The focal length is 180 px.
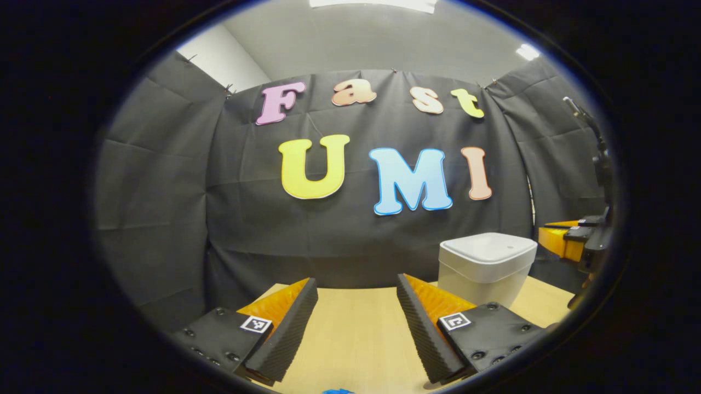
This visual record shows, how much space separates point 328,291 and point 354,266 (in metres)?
0.186

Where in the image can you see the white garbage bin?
[484, 267]

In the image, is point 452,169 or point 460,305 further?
point 452,169

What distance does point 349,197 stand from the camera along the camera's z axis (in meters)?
0.760

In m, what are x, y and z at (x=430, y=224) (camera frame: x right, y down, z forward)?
(0.364, 0.117, 0.726)

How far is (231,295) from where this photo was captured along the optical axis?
29.75 inches

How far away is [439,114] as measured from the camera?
0.779 meters

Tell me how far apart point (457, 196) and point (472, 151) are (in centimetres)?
31.3

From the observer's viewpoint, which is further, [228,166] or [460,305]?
[228,166]

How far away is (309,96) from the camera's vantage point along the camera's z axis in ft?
2.615

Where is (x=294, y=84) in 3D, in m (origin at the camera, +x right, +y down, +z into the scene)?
(-0.345, -0.822, 0.815)

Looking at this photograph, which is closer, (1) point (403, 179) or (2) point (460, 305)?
(2) point (460, 305)

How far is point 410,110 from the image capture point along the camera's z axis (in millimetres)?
778

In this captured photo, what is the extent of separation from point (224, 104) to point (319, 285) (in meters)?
1.476

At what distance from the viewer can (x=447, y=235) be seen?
2.373ft

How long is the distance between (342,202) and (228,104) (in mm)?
1133

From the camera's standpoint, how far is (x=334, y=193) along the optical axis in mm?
764

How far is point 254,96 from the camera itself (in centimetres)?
82.0
